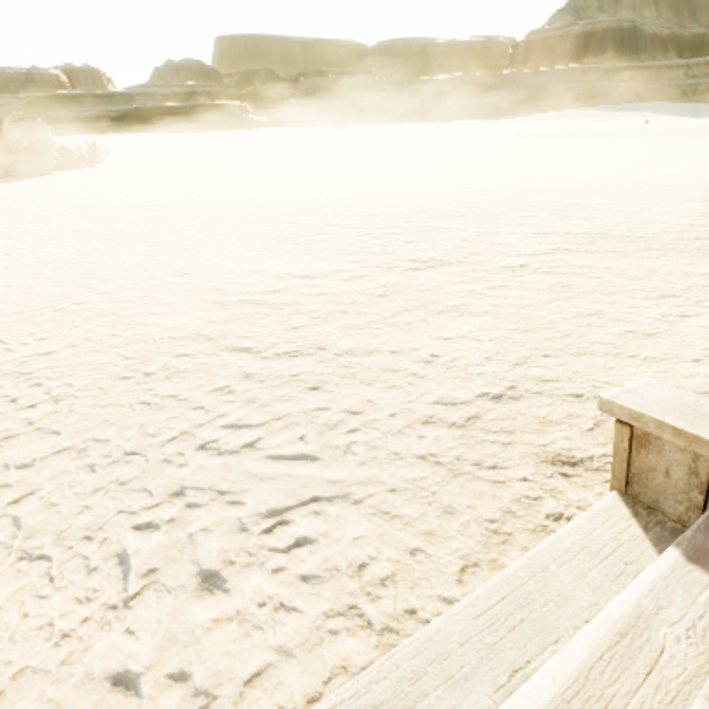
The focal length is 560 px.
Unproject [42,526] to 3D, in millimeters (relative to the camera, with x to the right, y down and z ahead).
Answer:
(-1012, 545, 1945)

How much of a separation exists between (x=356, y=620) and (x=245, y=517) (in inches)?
21.8

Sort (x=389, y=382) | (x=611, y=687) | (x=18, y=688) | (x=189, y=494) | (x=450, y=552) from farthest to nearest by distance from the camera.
(x=389, y=382), (x=189, y=494), (x=450, y=552), (x=18, y=688), (x=611, y=687)

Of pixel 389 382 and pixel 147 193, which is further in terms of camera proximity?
pixel 147 193

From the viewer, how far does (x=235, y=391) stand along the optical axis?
9.07 ft

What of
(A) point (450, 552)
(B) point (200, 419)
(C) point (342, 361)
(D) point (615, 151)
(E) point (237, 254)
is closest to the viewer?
(A) point (450, 552)

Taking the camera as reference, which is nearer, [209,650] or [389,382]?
[209,650]

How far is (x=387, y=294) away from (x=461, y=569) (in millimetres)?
2628

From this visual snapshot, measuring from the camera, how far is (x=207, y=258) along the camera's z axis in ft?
17.8

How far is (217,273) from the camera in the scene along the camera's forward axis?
15.9 feet

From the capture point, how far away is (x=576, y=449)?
85.1 inches

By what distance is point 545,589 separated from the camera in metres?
1.37

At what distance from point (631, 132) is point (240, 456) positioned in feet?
116

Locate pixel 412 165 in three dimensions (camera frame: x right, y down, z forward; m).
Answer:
(1.58, -5.17, 14.65)

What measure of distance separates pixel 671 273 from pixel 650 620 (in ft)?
12.5

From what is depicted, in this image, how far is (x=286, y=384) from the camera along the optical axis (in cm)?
281

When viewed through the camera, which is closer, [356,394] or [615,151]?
[356,394]

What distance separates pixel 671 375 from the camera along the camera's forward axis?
267 cm

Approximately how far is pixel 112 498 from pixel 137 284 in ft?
9.71

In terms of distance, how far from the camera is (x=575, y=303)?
3692 mm

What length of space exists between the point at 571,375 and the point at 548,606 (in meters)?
1.60

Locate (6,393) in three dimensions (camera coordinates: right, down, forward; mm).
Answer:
(-1718, 171, 2883)

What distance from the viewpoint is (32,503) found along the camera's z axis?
6.76ft
